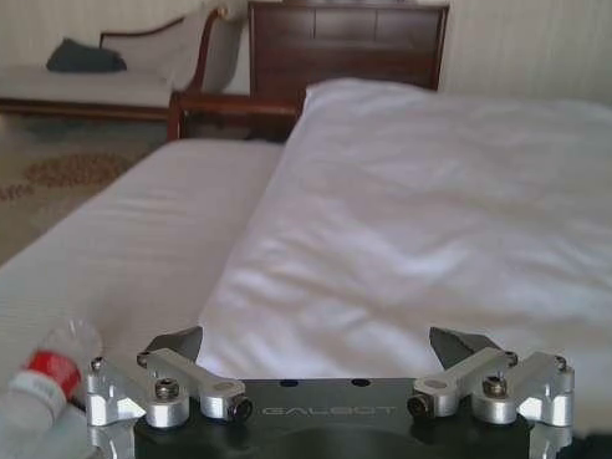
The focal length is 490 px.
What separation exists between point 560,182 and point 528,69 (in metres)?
2.847

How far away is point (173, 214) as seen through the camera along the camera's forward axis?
1.044 m

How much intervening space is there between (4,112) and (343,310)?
411.6 centimetres

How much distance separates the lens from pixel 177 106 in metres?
1.632

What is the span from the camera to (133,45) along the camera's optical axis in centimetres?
334.2

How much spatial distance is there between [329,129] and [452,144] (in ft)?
0.891

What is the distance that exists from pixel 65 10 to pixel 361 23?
2.142 m

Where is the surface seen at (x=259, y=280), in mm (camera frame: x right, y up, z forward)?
(-47, -51, 493)

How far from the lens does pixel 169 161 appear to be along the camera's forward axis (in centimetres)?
139.0

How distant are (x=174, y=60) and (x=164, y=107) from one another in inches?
13.88

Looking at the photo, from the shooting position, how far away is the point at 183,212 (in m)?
1.053

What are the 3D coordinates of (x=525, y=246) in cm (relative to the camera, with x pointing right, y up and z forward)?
(24.6, -2.0, 55.8)

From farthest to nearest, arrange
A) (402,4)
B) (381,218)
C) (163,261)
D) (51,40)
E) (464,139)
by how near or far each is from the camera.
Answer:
(51,40)
(402,4)
(464,139)
(163,261)
(381,218)

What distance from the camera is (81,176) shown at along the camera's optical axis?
2530 mm

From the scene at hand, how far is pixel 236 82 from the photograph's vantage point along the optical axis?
3.370 m

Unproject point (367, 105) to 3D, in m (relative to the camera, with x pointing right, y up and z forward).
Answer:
(0.161, 0.325, 1.287)

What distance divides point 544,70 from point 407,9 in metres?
1.101

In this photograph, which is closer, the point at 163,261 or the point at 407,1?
the point at 163,261

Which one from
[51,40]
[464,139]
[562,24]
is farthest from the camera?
[51,40]

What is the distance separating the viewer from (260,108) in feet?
5.247

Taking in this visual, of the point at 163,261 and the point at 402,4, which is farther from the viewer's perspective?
the point at 402,4

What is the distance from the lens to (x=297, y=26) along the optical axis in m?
2.877

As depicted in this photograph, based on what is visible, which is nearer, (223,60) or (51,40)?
(223,60)
